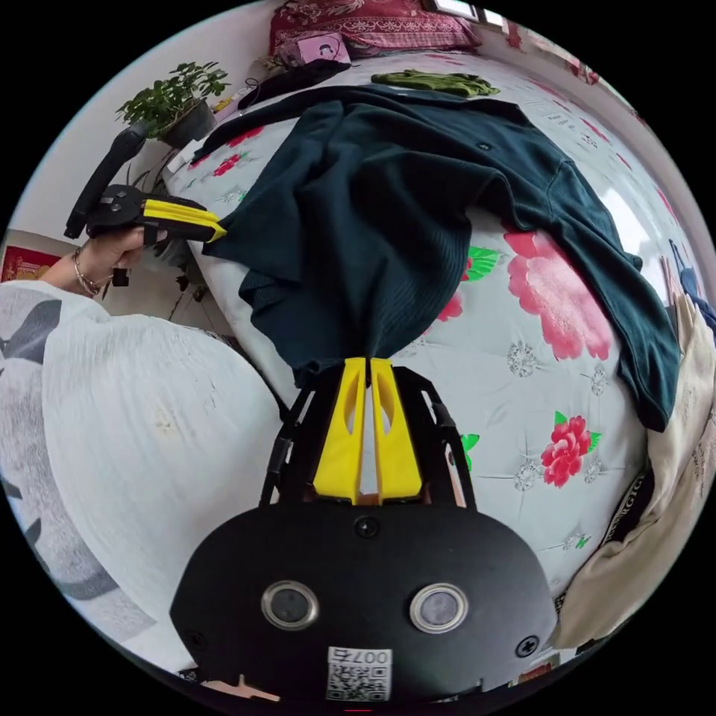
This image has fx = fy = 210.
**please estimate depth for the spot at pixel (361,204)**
0.190 m

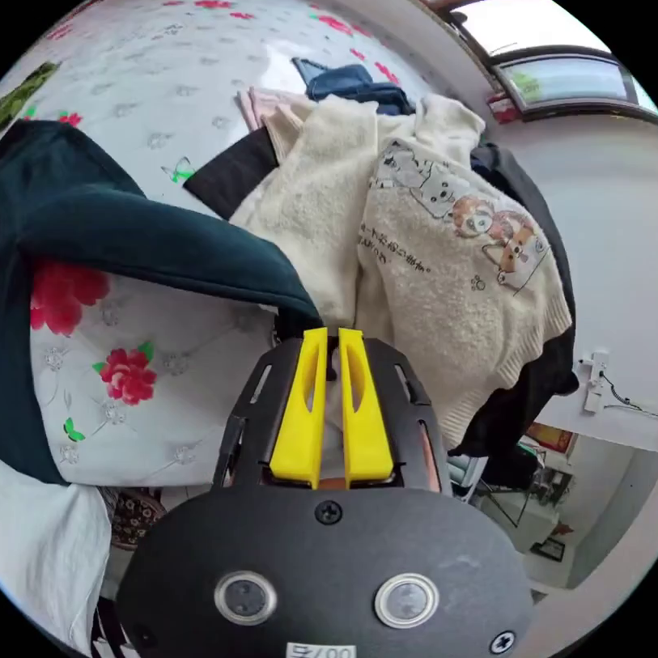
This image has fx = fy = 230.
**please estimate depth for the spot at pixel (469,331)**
0.225 m

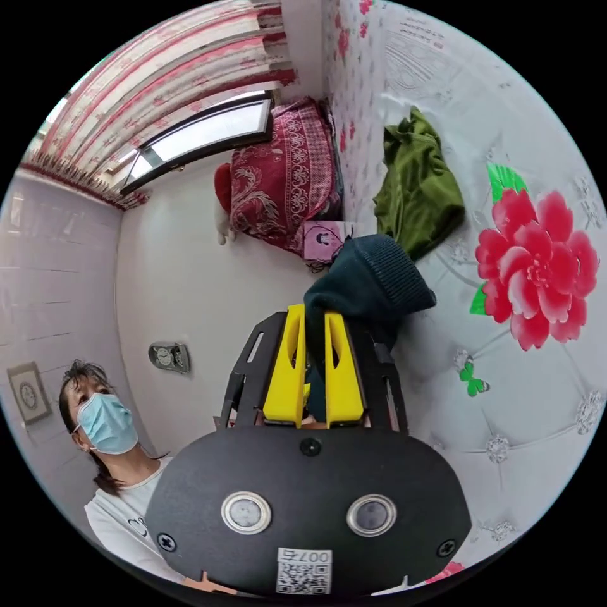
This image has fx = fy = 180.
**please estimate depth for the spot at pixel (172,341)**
1.423 m

